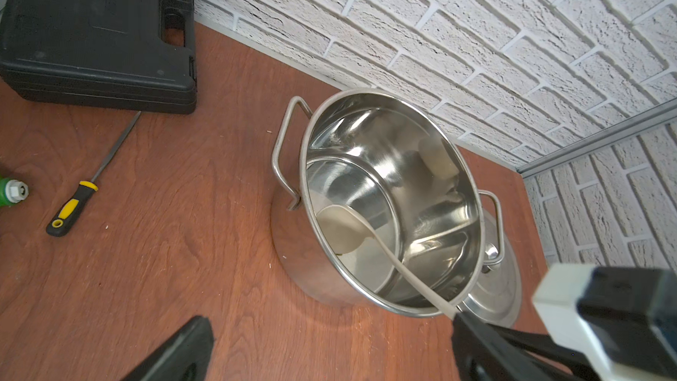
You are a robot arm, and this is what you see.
Work out how far left or right the pot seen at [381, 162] is from the claw. (Unit: centimeters) -> Right by 8.3 centimetres.
How far in front of the end effector tip, along its axis, is the yellow-and-black handle? (Unit: centimeters) -> 16.3 centimetres.
Need the left-right offset of the yellow-and-black handle wrt the fingertips. (Unit: centimeters) -> Left by 29.6 centimetres.
How far forward of the tool tip is the pot, along the tool axis? (Unit: centimeters) -> 34.8 centimetres.
